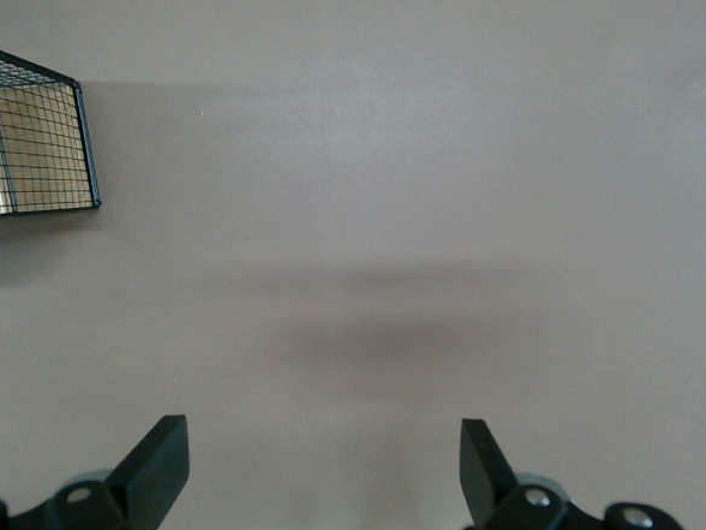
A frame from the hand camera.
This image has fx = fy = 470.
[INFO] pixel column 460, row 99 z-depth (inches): 22
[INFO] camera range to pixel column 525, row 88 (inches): 22
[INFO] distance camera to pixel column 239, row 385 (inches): 25
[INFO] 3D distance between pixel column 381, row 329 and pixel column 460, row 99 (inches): 12
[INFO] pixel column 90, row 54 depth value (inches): 22
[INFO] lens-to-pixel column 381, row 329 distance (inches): 24
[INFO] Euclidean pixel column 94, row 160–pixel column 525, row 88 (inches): 22
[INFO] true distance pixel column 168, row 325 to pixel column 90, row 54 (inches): 14
